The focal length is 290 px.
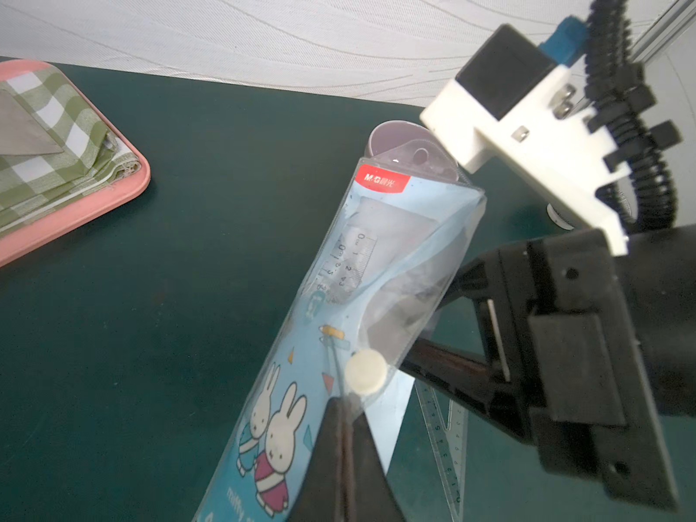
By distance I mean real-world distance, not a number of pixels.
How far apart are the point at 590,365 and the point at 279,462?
104mm

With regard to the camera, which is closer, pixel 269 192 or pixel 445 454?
pixel 445 454

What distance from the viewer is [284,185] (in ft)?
1.132

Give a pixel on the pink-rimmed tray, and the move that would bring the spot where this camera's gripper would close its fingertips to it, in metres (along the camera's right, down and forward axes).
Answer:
[76,219], offset (-0.238, -0.083, 0.155)

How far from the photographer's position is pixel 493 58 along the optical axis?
0.356 feet

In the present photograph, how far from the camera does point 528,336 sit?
0.107 meters

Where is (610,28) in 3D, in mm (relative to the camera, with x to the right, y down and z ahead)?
(94, -78, 105)

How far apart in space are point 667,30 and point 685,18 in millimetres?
21

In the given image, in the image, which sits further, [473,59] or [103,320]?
[103,320]

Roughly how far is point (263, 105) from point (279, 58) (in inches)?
2.77

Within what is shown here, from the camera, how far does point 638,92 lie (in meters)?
0.104

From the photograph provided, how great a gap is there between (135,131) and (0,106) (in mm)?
109

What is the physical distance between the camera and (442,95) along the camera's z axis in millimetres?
116

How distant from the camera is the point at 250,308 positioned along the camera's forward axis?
0.878 ft

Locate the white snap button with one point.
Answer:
(365, 373)

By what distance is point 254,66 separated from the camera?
1.340 feet

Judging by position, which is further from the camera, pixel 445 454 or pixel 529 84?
pixel 445 454

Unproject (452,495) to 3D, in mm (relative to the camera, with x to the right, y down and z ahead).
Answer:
(85, 179, 245)

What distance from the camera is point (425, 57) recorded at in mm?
458
